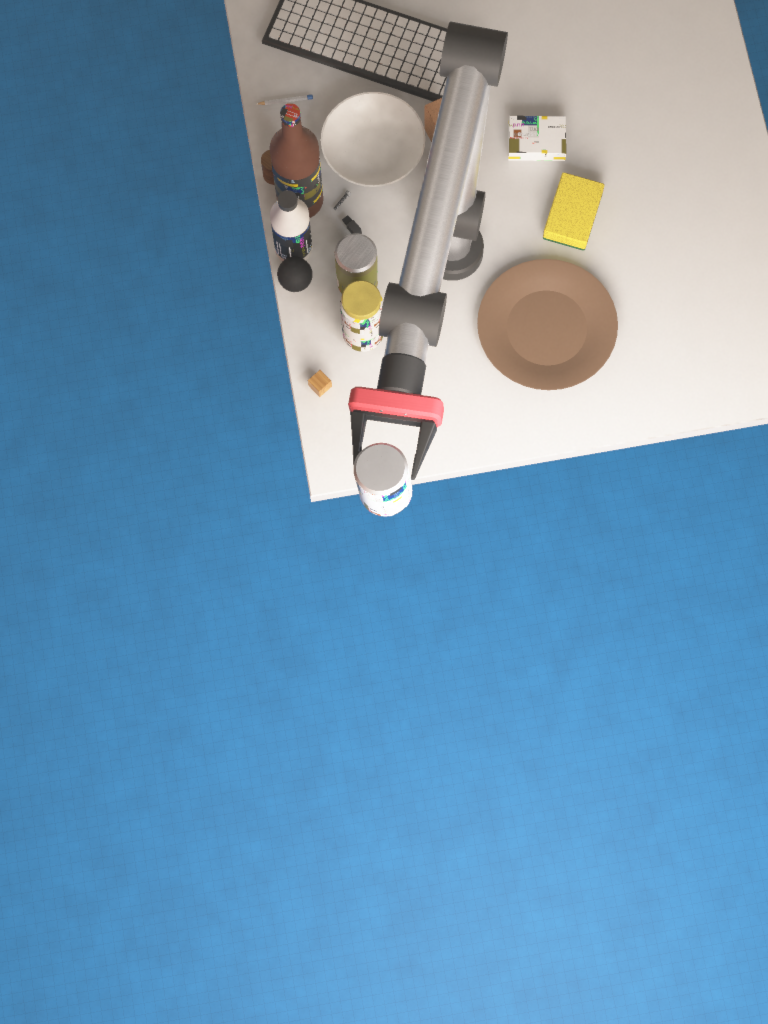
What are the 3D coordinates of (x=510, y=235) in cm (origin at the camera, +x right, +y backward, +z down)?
(20.5, -329.3, -44.8)

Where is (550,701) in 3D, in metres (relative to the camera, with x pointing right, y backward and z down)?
(0.320, -3.900, 0.364)

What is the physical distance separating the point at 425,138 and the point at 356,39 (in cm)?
20.8

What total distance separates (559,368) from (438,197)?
492mm

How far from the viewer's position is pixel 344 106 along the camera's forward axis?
3329 mm

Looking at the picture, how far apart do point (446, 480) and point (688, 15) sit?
1063 millimetres

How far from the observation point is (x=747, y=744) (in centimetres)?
387.3

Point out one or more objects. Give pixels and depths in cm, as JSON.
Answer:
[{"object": "keyboard", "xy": [362, 42], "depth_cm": 337.8}, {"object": "box", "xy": [537, 138], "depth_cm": 330.9}]

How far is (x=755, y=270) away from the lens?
327.2cm

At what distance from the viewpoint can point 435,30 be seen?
133.06 inches

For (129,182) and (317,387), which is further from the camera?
(129,182)

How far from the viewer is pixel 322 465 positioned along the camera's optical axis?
3186 millimetres

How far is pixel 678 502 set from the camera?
4.01 meters

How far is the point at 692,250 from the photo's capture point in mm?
3282

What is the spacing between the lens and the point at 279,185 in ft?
10.51

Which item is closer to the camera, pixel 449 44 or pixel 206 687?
pixel 449 44

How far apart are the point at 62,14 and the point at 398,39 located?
1.22 metres

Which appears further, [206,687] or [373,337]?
[206,687]
